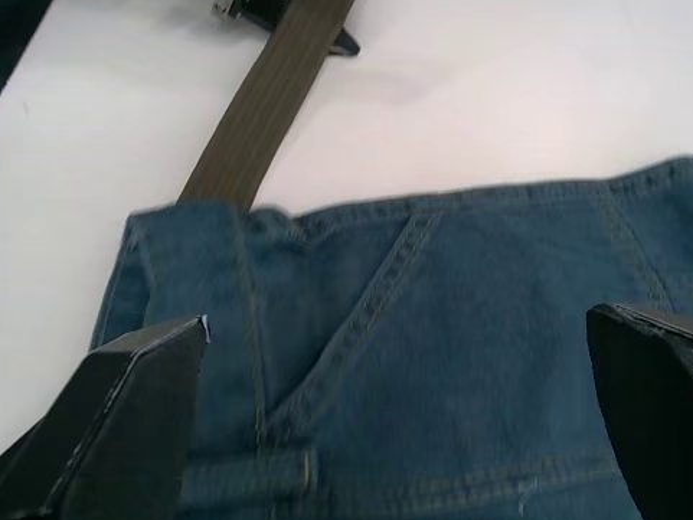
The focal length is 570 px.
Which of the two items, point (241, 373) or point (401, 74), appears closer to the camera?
point (241, 373)

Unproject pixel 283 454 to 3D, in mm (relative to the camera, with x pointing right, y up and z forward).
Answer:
(-23, -69, 200)

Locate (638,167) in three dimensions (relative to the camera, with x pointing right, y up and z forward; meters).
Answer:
(0.168, 0.053, 0.315)

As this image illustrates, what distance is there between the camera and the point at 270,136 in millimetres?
286

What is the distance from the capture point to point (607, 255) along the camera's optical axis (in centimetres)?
27.4

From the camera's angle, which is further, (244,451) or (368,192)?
(368,192)

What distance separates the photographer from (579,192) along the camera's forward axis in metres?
0.29

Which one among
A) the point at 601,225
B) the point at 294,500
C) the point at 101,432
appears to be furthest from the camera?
the point at 601,225

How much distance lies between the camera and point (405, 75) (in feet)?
1.09

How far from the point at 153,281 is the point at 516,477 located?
15.8 cm

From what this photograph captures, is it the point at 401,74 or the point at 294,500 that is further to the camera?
the point at 401,74

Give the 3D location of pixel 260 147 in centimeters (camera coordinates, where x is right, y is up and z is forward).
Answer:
(-4.2, 5.5, 28.1)

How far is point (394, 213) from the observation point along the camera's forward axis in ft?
0.88

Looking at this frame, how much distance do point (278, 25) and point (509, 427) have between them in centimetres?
24.0

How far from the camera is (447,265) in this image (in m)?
0.26

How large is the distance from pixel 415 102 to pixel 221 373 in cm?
19.1

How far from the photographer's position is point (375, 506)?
0.20 meters

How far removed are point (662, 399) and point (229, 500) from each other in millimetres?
159

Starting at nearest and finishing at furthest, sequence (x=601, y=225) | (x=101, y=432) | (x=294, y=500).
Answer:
(x=101, y=432)
(x=294, y=500)
(x=601, y=225)

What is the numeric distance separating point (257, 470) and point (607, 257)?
7.63 inches

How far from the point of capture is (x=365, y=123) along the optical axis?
0.31 metres

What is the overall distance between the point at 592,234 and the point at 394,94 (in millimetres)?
134

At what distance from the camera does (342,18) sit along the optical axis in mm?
335
